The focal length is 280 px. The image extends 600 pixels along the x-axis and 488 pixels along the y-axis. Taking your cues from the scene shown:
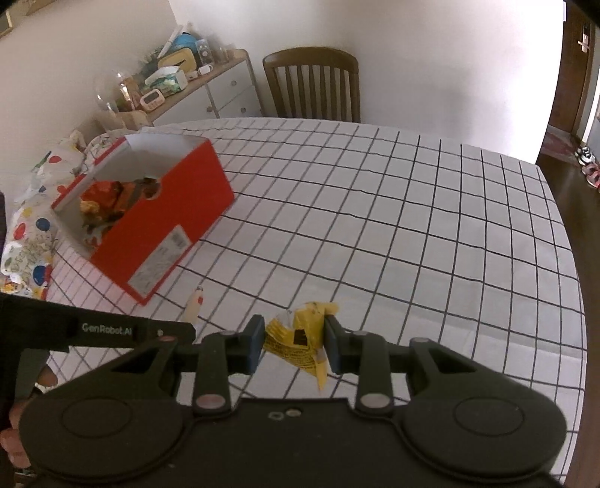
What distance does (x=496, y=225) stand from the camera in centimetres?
28.0

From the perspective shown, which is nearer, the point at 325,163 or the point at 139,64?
the point at 325,163

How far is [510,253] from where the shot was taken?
0.25m

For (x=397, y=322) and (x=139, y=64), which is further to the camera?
(x=139, y=64)

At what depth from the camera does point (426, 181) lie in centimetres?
34.4

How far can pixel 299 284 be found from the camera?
11.40 inches

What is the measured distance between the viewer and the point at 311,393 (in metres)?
0.22

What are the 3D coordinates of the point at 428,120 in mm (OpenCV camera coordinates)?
(523, -531, 915)

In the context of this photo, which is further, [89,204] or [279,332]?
[89,204]

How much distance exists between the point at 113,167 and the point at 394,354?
553mm

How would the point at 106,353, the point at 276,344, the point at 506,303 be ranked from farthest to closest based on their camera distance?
1. the point at 106,353
2. the point at 506,303
3. the point at 276,344

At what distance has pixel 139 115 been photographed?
0.67 meters

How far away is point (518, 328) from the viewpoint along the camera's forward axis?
0.21 metres

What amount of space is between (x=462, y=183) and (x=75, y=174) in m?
0.91

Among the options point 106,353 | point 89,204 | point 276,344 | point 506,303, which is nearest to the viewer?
point 276,344

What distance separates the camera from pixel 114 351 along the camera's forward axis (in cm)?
27.7

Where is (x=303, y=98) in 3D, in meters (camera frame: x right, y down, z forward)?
(0.036, -0.659, 1.043)

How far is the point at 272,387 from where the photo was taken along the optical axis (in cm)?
23.0

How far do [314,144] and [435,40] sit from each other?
73.2cm

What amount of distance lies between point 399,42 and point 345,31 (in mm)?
197

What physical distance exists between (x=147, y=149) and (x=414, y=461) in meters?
0.53

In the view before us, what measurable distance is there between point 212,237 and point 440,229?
285 mm

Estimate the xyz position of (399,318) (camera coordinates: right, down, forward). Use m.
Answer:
(0.098, 0.059, 0.245)
